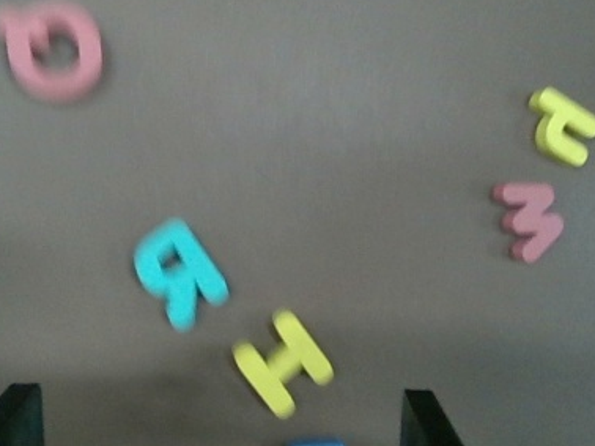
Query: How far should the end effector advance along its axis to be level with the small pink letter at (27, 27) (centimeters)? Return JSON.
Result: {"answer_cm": 6.4}
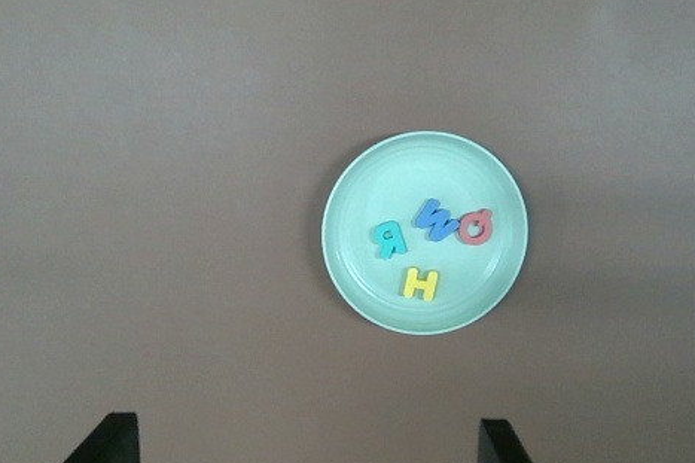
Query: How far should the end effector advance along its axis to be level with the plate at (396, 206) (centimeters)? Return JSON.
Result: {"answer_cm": 41.6}
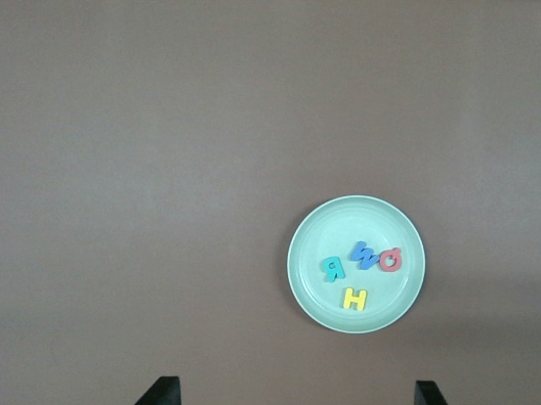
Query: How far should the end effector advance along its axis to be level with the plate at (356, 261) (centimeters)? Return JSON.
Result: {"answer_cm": 42.9}
